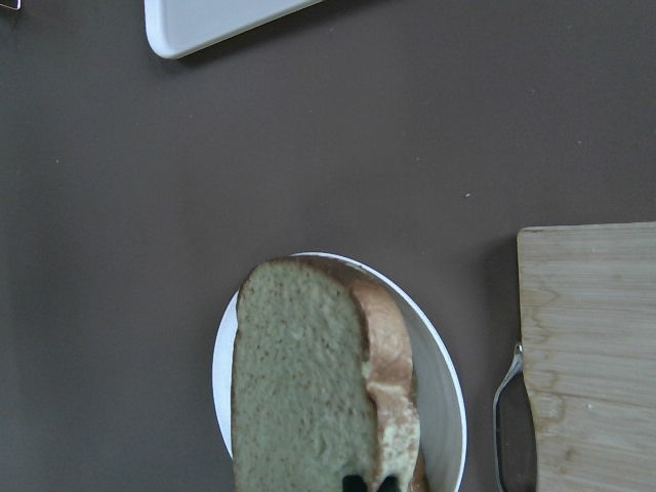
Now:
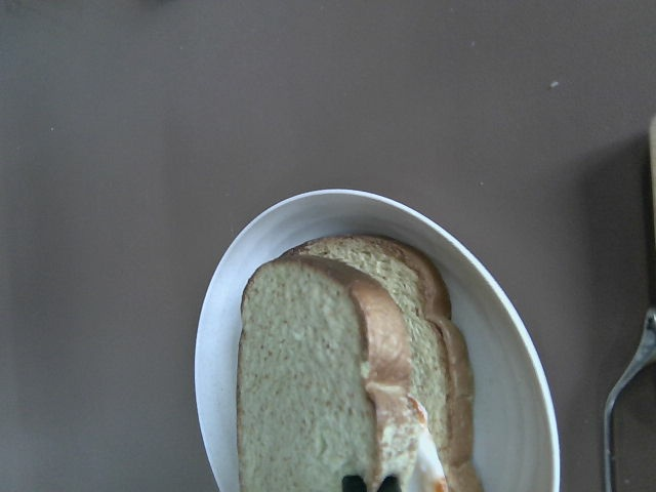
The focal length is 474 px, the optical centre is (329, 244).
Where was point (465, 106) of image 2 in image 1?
[412, 200]
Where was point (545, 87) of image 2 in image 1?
[462, 196]
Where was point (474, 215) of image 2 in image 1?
[417, 273]
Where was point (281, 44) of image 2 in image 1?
[277, 132]
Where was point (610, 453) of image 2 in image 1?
[497, 427]
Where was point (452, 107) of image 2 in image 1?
[403, 199]
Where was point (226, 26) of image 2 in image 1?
[230, 108]
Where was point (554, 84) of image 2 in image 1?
[467, 195]
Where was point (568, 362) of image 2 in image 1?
[473, 371]
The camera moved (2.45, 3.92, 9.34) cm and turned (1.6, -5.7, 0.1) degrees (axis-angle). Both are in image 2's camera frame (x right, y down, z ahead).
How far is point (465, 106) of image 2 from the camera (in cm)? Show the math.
In image 1: (412, 200)
Lens distortion: small
Corrected for the turn = (412, 200) rotated by (-1.6, 5.7, -0.1) degrees = (461, 212)
Disparity in y = 212 - 106 = 106 px
Pixels from centre = 212 - 244 = -32 px
Depth = (focal length * move down - pixels from centre * move ahead) / disparity = (474 * 3.92 - (-32) * 9.34) / 106 = (1858.08 - (-298.88)) / 106 = 2156.96 / 106 = 20.3 cm
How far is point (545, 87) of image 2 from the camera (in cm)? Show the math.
In image 1: (462, 196)
Lens distortion: small
Corrected for the turn = (462, 196) rotated by (-1.6, 5.7, -0.1) degrees = (514, 208)
Disparity in y = 208 - 87 = 121 px
Pixels from centre = 208 - 244 = -36 px
Depth = (focal length * move down - pixels from centre * move ahead) / disparity = (474 * 3.92 - (-36) * 9.34) / 121 = (1858.08 - (-336.24)) / 121 = 2194.32 / 121 = 18.1 cm
